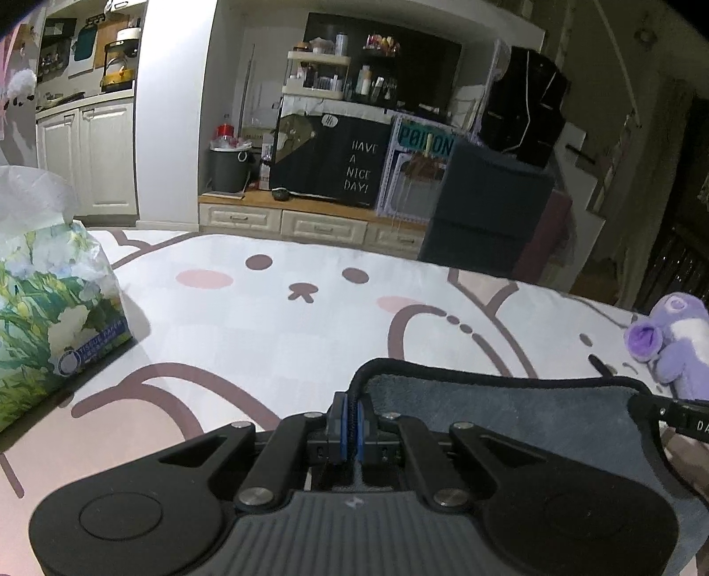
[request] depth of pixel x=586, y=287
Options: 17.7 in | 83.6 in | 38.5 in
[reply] 83.6 in
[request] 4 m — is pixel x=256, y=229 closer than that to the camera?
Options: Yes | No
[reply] Yes
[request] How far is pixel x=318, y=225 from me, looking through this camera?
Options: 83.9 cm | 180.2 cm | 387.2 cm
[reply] 180.2 cm
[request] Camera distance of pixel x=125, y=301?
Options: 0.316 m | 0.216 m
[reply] 0.216 m
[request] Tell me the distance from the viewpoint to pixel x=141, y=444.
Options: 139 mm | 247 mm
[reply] 139 mm
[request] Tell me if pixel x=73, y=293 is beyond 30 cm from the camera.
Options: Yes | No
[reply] No
